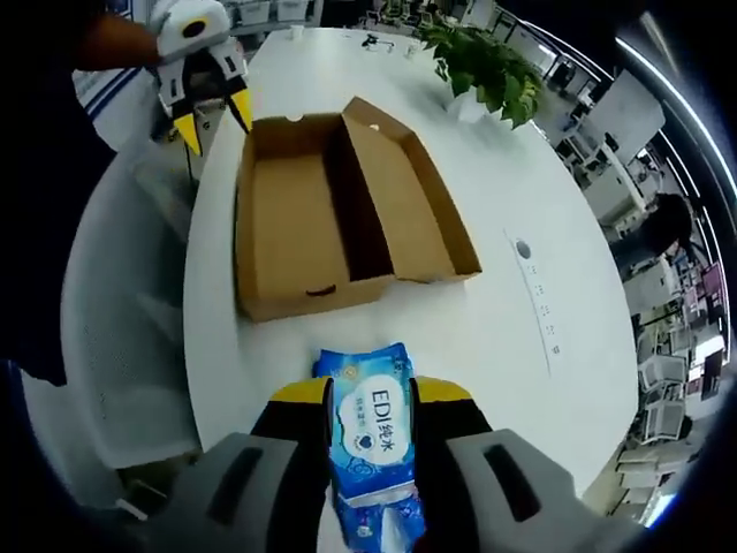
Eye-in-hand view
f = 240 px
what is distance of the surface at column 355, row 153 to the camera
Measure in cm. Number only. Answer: 30.3
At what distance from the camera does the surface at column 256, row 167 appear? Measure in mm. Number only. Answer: 369
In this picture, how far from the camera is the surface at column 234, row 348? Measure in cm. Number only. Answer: 26.1
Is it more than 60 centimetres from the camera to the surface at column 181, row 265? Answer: no
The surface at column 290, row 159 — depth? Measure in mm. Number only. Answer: 389
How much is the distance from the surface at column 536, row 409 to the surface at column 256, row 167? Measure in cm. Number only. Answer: 65.3
